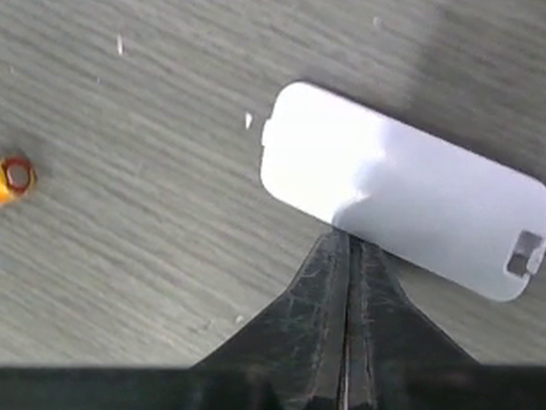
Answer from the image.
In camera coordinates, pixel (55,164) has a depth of 18cm.
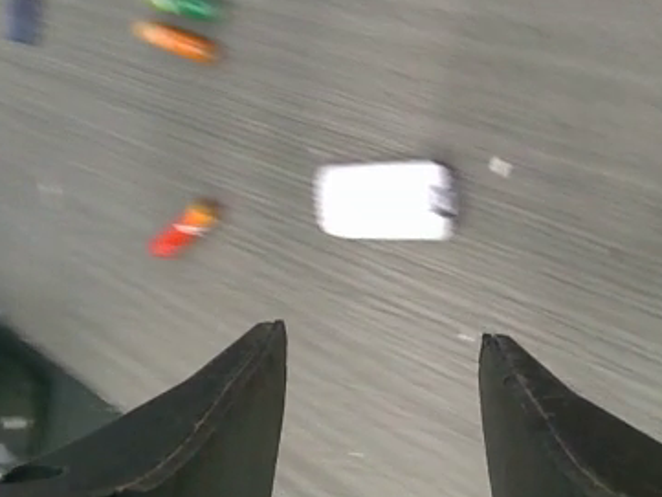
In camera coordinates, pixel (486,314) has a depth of 25cm.
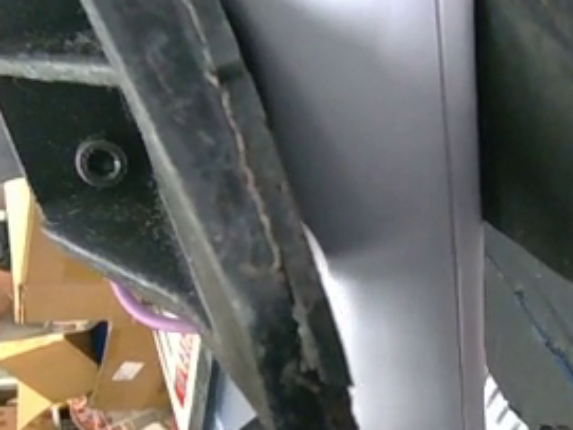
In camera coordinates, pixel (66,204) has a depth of 12cm.
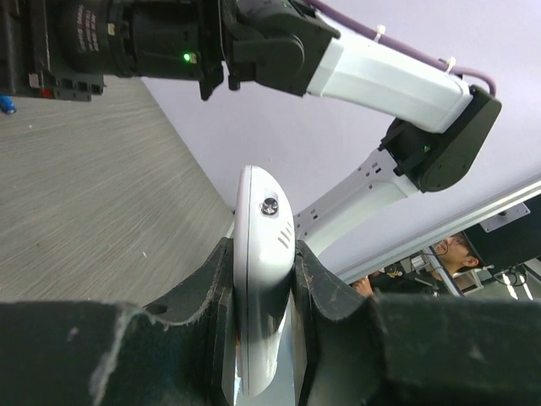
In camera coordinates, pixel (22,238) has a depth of 29cm.
